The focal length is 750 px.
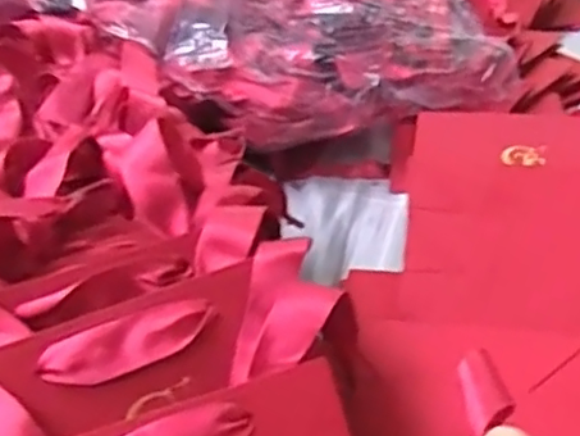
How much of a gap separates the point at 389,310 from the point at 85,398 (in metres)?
0.176

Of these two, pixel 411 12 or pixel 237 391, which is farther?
pixel 411 12

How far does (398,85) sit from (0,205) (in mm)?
312

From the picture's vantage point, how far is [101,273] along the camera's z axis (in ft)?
1.001

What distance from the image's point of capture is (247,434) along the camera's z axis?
0.912 ft

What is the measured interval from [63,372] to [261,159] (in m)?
0.314

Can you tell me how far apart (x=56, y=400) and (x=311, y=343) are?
0.317ft

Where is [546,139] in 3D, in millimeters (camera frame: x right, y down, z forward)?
(169, -52, 484)

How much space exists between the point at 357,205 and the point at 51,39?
0.751ft

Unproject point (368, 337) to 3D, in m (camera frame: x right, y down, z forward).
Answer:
(0.042, 0.064, 0.394)

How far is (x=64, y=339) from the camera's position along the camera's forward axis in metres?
0.287

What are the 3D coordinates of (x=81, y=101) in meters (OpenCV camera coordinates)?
(-0.119, -0.066, 0.456)

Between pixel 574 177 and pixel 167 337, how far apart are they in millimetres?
276

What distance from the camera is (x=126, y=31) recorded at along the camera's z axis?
1.738 feet

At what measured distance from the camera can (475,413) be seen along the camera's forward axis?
0.197 m

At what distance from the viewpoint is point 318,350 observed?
0.295 m

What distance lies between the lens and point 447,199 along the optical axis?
0.445 metres

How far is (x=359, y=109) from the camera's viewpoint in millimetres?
542

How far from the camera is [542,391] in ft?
1.127
